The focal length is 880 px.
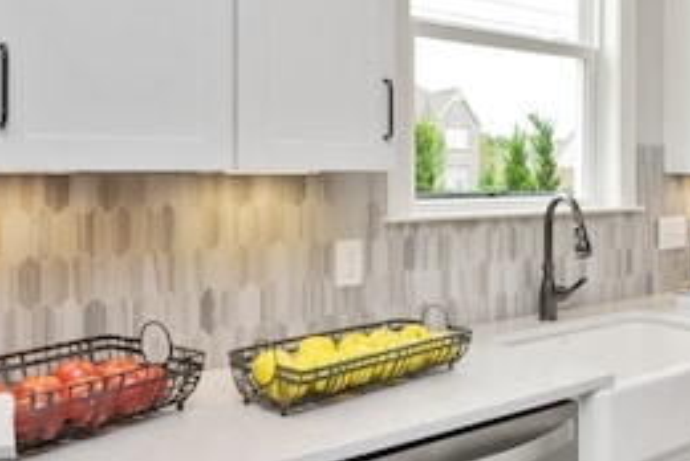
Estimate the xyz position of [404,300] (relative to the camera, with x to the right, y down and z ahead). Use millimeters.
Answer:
(173, 190, 2423)

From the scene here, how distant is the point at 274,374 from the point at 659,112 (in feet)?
6.24

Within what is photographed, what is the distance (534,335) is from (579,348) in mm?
256

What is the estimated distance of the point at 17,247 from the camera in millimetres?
1884

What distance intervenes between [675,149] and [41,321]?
2.09 metres

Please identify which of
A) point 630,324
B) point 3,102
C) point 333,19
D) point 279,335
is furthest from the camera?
point 630,324

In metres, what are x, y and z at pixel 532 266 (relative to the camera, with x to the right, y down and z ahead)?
(0.59, 0.11, 2.68)

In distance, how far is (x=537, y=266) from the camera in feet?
8.87

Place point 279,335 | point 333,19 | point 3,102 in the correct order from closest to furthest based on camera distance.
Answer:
1. point 3,102
2. point 333,19
3. point 279,335

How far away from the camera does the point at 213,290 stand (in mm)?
2111

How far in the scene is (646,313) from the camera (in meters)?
2.67

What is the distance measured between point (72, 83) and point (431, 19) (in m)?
1.19

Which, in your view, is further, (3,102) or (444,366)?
(444,366)

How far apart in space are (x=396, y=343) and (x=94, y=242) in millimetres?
662

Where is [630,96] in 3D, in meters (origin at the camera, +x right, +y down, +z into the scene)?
(0.98, -0.46, 2.87)

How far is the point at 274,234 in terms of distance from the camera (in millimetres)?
2187

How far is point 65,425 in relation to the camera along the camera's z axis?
1.56 meters

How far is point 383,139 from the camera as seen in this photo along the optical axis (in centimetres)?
195

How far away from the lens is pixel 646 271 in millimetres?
2966

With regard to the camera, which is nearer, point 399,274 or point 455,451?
point 455,451

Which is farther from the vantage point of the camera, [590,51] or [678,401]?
[590,51]

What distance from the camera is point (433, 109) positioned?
2543mm

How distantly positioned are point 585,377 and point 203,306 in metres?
0.87
